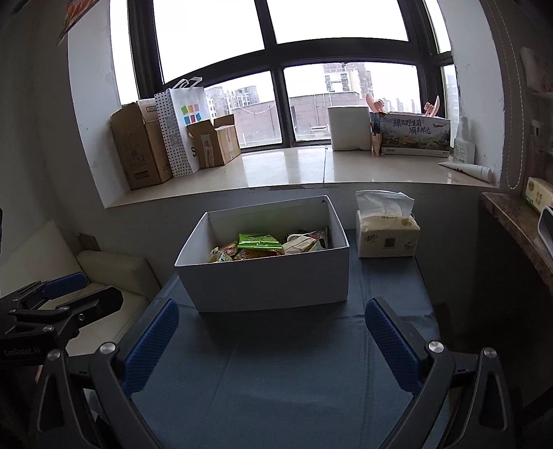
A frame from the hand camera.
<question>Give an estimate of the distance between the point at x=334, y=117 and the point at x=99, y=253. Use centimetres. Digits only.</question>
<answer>132</answer>
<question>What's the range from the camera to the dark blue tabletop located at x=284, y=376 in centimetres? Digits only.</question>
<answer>27</answer>
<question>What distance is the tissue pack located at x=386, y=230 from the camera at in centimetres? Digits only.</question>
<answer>42</answer>
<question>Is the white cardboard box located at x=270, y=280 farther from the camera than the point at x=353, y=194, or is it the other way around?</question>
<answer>point at x=353, y=194</answer>
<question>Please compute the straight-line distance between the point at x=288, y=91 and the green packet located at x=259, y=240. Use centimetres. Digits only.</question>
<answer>85</answer>
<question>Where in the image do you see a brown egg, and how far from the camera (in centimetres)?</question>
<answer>Brown egg not visible</answer>
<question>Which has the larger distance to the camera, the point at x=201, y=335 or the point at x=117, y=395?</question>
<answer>point at x=201, y=335</answer>
